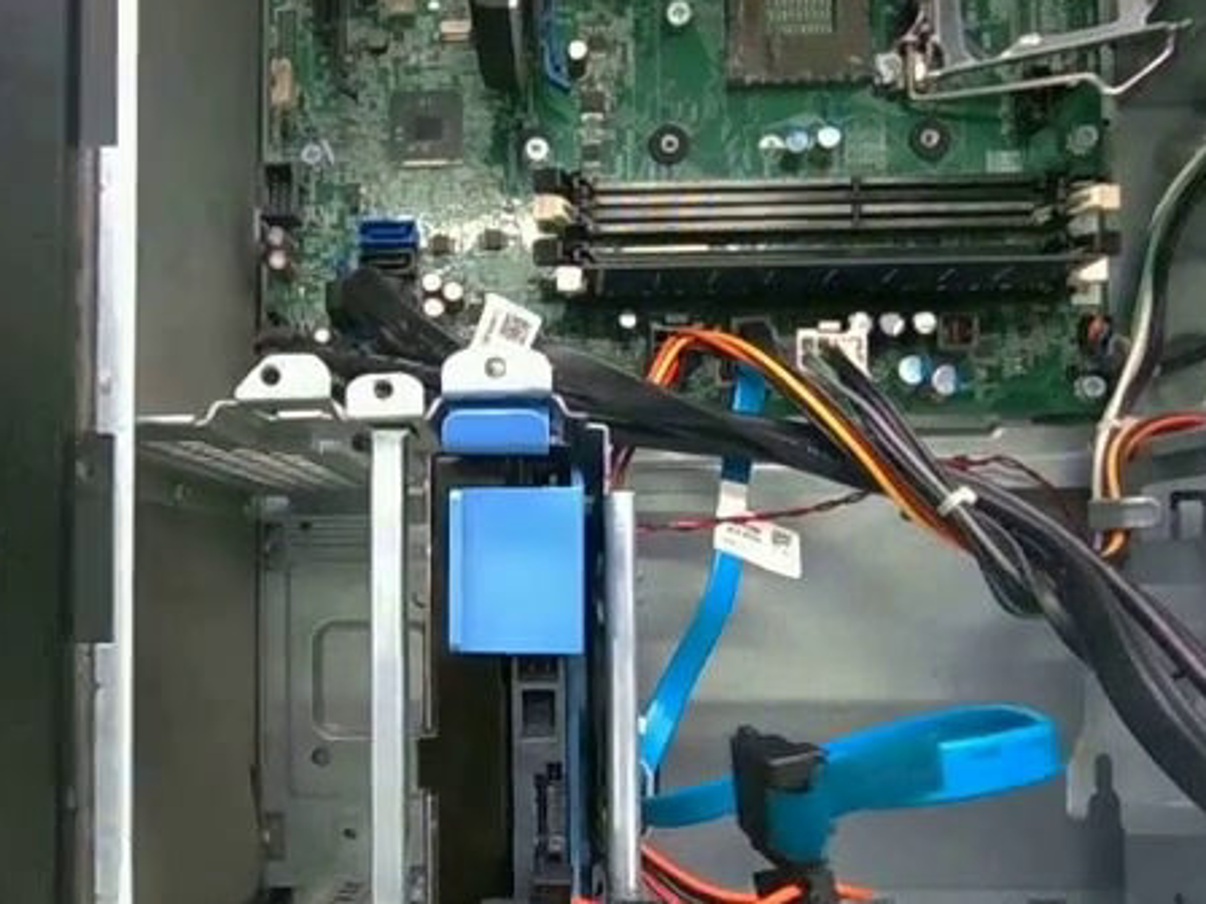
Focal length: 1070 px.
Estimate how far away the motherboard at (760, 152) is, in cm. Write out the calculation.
True span ≈ 24.3 cm
Edges: (267, 152), (1107, 152)
Span in the image = 1107 - 267 = 840 px
Depth = focal length · true span / span in the image = 1070 · 24.3 / 840 = 31.0 cm
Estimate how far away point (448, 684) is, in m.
0.173
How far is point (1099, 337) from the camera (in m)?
0.294
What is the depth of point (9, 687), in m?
0.155
